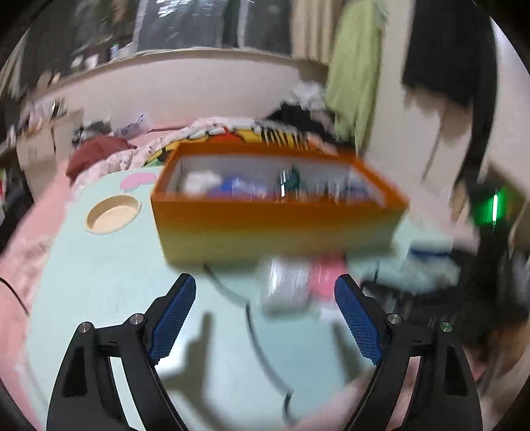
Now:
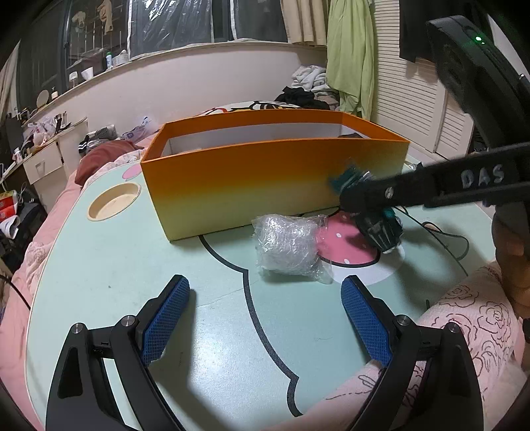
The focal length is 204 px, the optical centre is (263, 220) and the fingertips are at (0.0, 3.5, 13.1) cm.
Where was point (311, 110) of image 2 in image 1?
[314, 146]
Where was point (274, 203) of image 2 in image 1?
[275, 245]
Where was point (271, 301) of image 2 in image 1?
[271, 333]
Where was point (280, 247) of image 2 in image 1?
[283, 290]
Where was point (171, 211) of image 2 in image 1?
[175, 240]
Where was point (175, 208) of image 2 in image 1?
[179, 238]
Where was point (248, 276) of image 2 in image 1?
[250, 307]
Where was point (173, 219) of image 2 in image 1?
[177, 246]
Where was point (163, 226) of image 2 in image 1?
[164, 248]
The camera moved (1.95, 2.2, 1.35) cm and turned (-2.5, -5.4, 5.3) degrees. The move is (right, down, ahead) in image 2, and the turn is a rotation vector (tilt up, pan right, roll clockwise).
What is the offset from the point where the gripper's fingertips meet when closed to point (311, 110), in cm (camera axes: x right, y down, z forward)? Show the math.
In image 1: (314, 146)
Lens distortion: too large to triangulate
Estimated depth: about 24.0 cm
Right of the camera: about 6.4 cm
Down from the camera: about -14.8 cm
From the fingertips = (right, down, depth) - fingertips = (6.4, -14.8, 24.0) - (0.0, 3.5, 13.1) = (6.4, -18.3, 10.9) cm
Would the fingertips close on that exact spot? no
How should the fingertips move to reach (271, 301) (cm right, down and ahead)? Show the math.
In image 1: (271, 333)
Lens distortion: large, but it mostly cancels out here
Corrected for the turn = (271, 333) rotated by (2.5, 5.4, -5.3) degrees = (300, 321)
Disparity in x = 300 - 271 = 29 px
Pixels from centre = 300 - 263 = 37 px
Depth = (focal length * move right - pixels from centre * move ahead) / disparity = (204 * 1.95 - 37 * 1.35) / 29 = (397.8 - 49.95) / 29 = 347.85 / 29 = 12.0 cm
Right of the camera: about 0.5 cm
Down from the camera: about 5.1 cm
From the fingertips = (right, down, depth) - fingertips = (0.5, 5.1, 12.0) - (0.0, 3.5, 13.1) = (0.5, 1.6, -1.1) cm
Would the fingertips close on that exact spot? maybe
